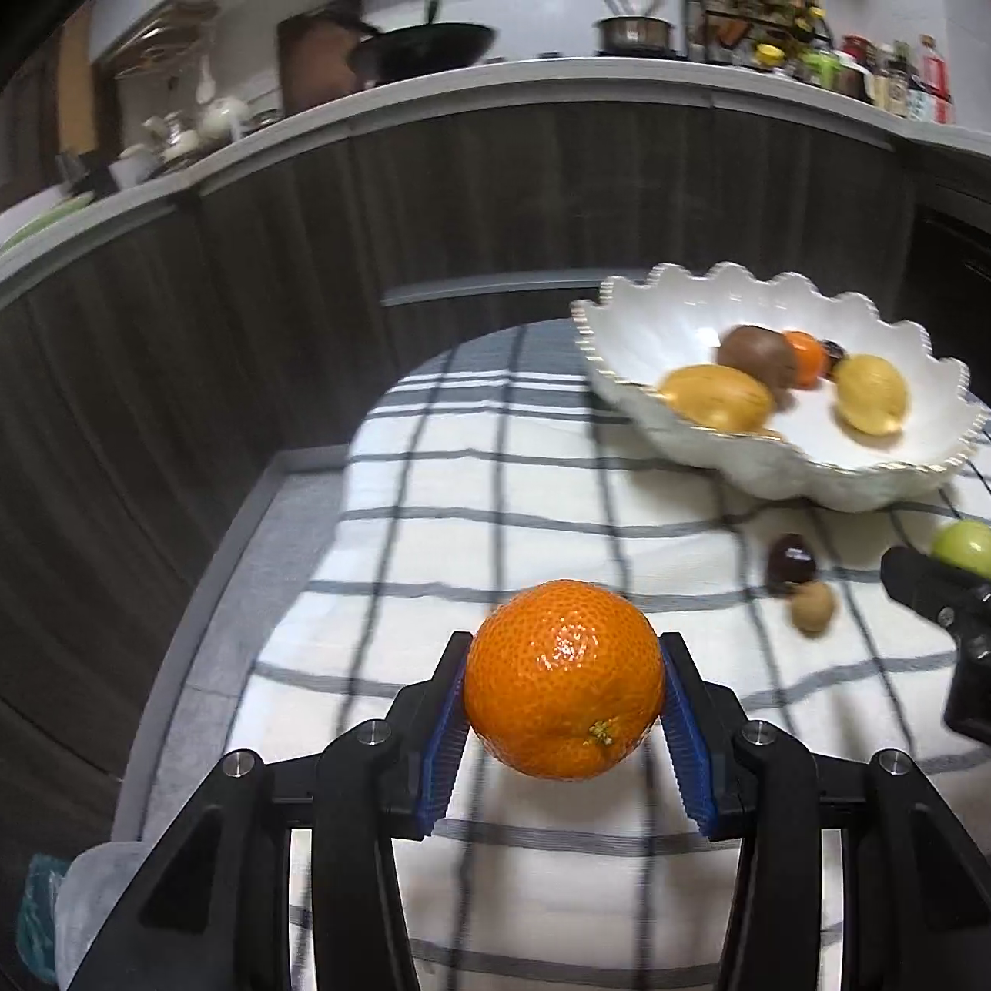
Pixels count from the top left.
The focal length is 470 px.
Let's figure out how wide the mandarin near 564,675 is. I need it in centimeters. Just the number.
4.1
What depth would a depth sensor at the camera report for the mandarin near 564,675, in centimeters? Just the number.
8.4
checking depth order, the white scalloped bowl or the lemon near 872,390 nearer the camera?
lemon
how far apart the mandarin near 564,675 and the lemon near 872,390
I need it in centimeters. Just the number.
28.4
